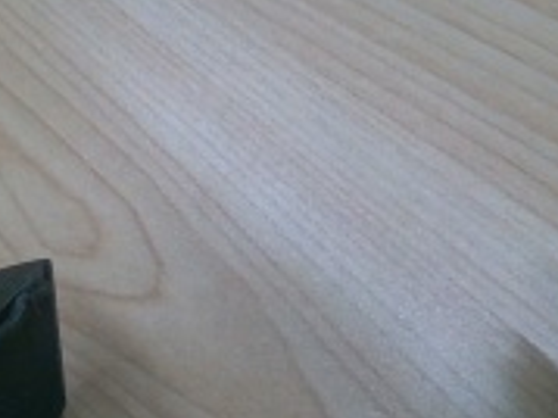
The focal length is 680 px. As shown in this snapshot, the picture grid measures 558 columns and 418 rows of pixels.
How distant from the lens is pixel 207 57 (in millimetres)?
138

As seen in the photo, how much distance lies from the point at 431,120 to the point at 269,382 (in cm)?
6.0

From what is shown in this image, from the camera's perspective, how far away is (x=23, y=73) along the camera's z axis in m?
0.135

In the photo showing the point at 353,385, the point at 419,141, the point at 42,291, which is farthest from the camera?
the point at 419,141

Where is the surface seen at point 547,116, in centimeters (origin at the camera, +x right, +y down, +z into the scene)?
(5.1, -1.7, 13.2)

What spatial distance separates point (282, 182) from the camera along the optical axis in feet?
0.402

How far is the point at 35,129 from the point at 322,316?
65mm

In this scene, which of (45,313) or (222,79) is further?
(222,79)

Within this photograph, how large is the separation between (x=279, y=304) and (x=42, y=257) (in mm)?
41

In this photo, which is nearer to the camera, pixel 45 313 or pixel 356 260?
pixel 45 313

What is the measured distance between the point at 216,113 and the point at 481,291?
0.191ft

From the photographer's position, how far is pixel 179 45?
140 millimetres

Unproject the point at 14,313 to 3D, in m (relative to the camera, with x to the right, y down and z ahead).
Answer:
(-0.029, 0.012, 0.074)

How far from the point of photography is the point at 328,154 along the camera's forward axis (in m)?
0.126

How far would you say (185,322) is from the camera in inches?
4.24

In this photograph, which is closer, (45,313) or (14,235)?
(45,313)

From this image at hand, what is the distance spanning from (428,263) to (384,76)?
0.042 meters

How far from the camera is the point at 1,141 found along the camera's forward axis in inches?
4.95

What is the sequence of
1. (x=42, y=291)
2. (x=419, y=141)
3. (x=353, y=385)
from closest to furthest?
1. (x=42, y=291)
2. (x=353, y=385)
3. (x=419, y=141)

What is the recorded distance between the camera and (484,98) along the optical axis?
0.440 feet

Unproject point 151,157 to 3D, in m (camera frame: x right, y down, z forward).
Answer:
(-0.024, -0.009, 0.125)

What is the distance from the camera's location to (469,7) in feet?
0.483

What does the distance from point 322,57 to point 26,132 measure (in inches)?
2.35
